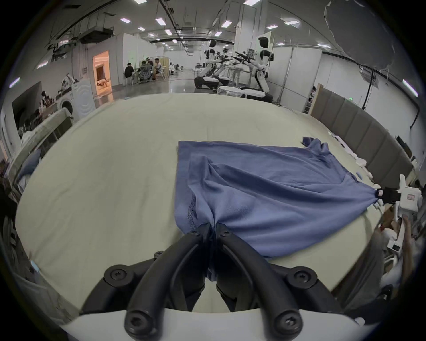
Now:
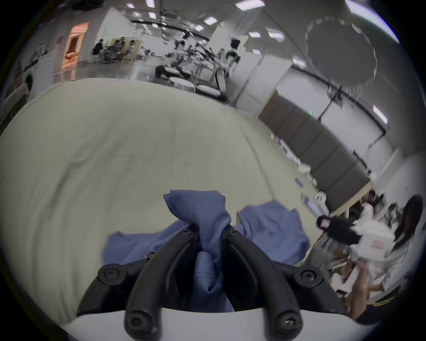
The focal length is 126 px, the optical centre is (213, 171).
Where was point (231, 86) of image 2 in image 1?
[271, 85]
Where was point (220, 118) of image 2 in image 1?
[288, 122]
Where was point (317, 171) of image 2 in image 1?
[371, 164]
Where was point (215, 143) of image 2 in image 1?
[300, 146]
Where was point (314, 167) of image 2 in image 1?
[369, 160]
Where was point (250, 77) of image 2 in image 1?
[287, 73]
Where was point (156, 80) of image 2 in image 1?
[198, 91]
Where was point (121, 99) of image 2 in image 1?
[205, 111]
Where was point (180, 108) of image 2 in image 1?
[257, 117]
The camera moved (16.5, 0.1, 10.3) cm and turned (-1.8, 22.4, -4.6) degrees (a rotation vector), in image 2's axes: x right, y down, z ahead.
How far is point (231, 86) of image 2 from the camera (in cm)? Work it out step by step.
Same point in image 1: (271, 85)
Lens distortion: too large to triangulate
Depth ≈ 323.6 cm
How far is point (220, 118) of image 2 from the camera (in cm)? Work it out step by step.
Same point in image 1: (288, 122)
Lens distortion: too large to triangulate
Depth ≈ 65.2 cm
